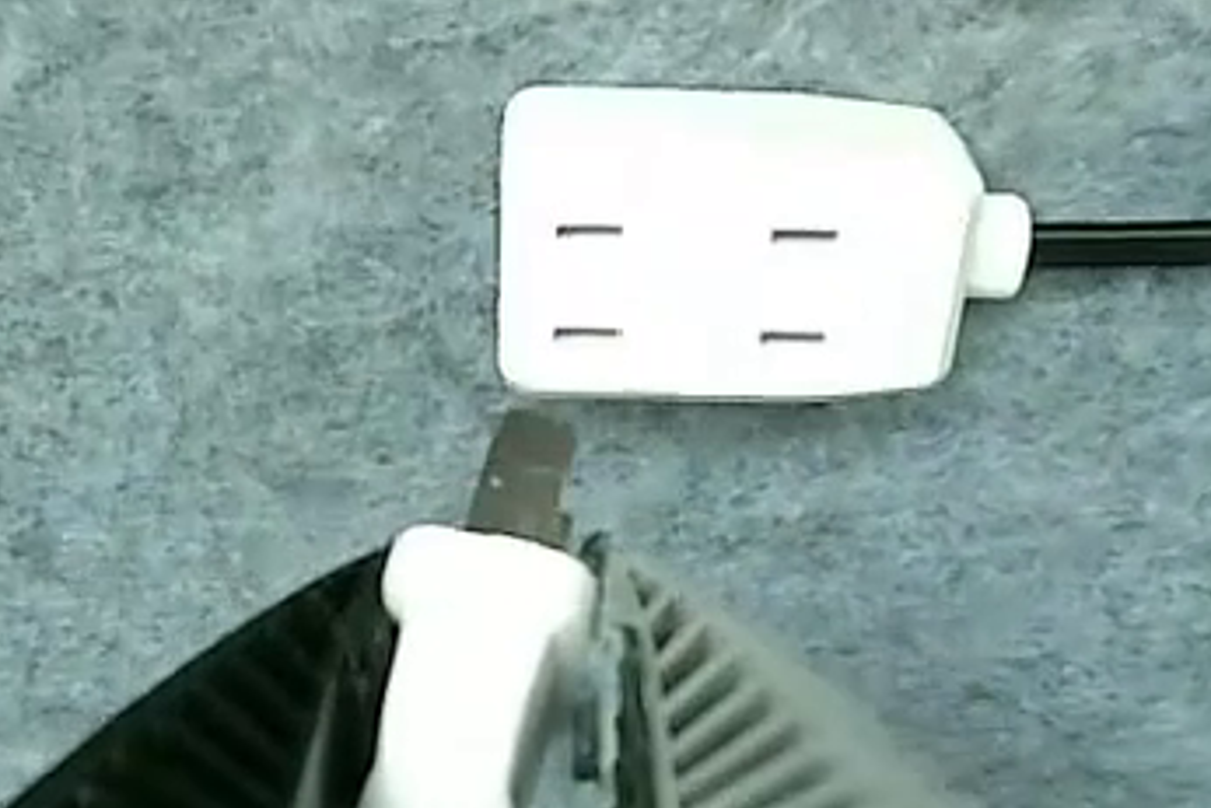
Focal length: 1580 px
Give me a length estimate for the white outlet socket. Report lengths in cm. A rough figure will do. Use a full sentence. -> The longest visible dimension of the white outlet socket is 6 cm.
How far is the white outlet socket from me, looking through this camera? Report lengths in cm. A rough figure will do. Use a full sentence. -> The camera is separated from the white outlet socket by 16 cm.
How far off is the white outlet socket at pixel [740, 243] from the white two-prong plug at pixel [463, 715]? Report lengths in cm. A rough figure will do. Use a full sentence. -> The real-world distance between the white two-prong plug and the white outlet socket is approximately 7 cm.
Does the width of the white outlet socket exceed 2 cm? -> Yes
